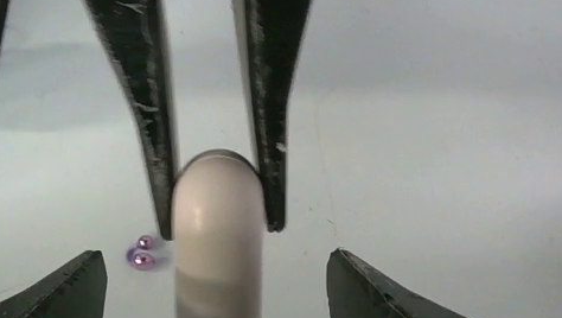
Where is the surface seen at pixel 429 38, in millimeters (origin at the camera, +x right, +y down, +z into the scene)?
(144, -118, 538)

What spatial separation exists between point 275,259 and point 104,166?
0.170 m

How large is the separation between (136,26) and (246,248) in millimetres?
59

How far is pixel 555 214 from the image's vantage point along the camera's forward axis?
46.6 centimetres

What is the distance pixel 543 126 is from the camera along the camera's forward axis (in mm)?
505

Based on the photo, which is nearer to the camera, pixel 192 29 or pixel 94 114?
pixel 94 114

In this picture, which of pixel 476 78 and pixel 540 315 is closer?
pixel 540 315

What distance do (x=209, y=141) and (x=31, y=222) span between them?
0.169 metres

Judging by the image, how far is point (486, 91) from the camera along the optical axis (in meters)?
0.516

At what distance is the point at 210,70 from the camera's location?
1.619 ft

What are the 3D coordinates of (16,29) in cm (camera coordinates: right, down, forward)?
(-26.6, -13.1, 49.3)

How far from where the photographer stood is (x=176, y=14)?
1.705 feet

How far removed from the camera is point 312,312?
40.1cm

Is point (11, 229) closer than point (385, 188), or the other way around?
point (11, 229)

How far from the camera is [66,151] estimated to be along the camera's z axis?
1.440 feet

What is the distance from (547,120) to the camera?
0.509 metres

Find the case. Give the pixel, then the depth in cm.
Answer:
(217,260), 12.5 cm

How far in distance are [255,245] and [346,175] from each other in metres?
0.335
